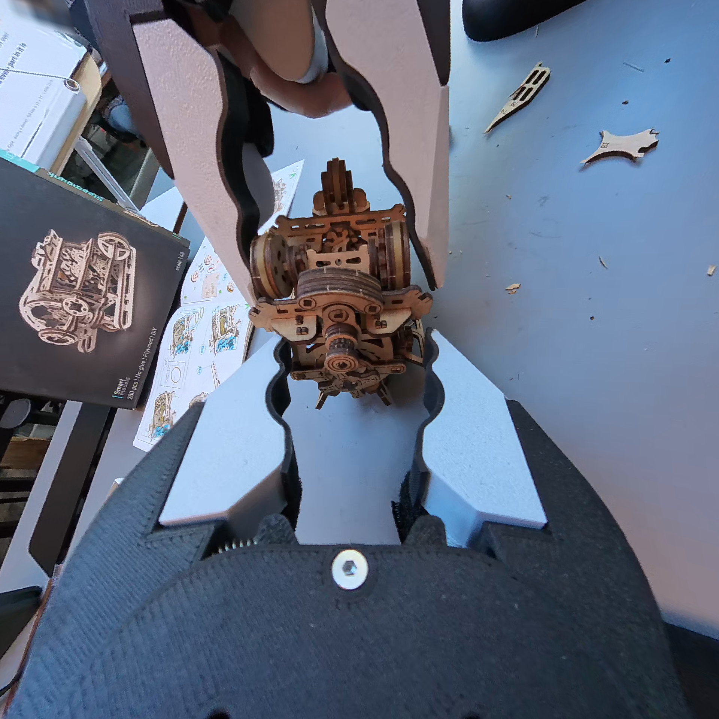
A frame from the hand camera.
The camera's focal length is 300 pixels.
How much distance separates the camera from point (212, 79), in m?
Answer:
0.095 m.
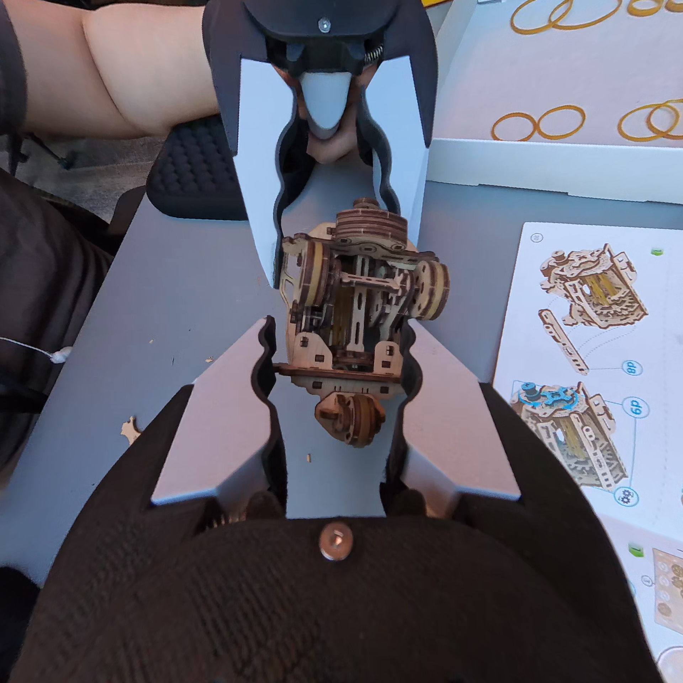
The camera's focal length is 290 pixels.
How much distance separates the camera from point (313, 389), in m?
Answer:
0.131 m.
